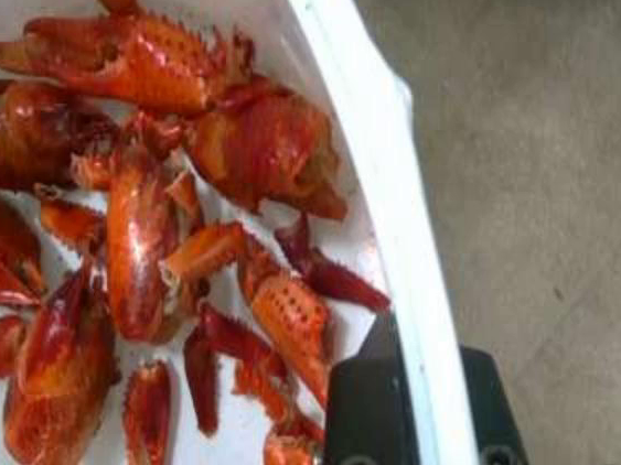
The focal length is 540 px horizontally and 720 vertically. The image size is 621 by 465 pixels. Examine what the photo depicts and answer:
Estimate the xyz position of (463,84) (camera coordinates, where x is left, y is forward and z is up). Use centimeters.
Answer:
(-21.6, 75.2, 15.5)

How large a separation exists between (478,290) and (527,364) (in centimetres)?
10.2

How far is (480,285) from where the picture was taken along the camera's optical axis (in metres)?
0.736

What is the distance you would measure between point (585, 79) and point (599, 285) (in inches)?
8.09

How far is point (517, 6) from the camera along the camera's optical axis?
2.378 ft

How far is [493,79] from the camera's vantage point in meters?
0.737

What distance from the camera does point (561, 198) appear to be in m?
0.703

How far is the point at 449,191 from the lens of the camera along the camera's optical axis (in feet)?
2.477

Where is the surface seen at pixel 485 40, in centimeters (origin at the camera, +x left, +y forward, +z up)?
(-24.3, 74.0, 19.8)

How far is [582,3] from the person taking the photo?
0.696 metres

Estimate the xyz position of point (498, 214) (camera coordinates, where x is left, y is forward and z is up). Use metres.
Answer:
(-0.261, 0.732, 0.019)

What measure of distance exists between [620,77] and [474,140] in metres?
0.193

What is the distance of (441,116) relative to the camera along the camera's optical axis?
76.1 cm

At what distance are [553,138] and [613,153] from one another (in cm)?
7.8

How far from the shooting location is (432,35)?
0.767 meters

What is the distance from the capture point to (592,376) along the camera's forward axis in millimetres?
682
